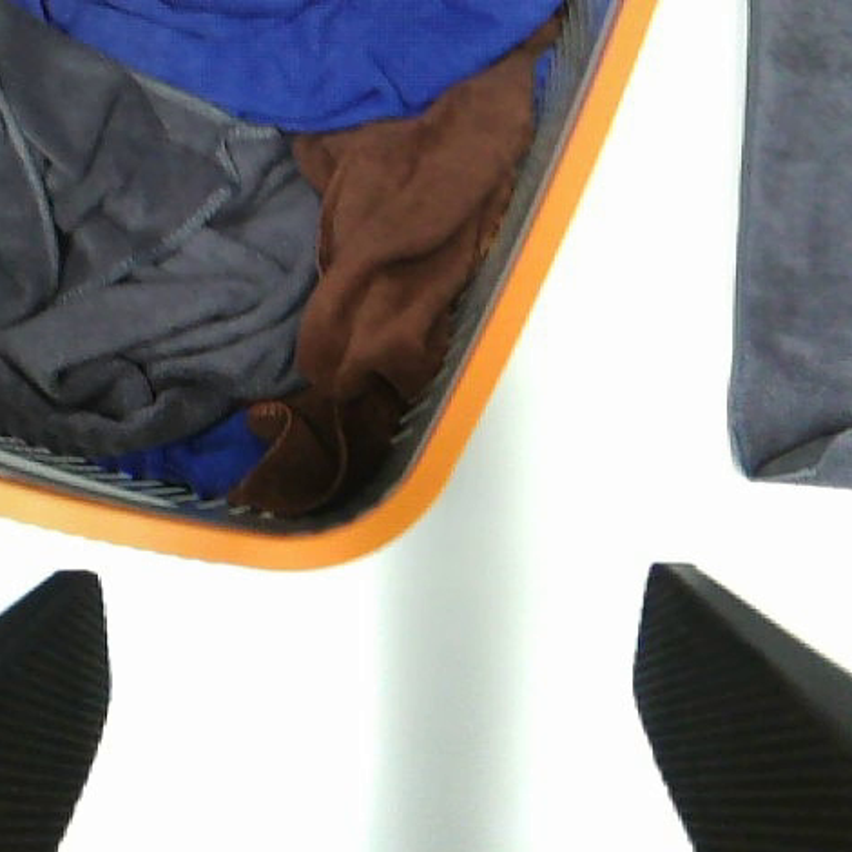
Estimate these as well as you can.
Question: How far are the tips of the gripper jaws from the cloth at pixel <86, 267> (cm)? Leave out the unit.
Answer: 29.5

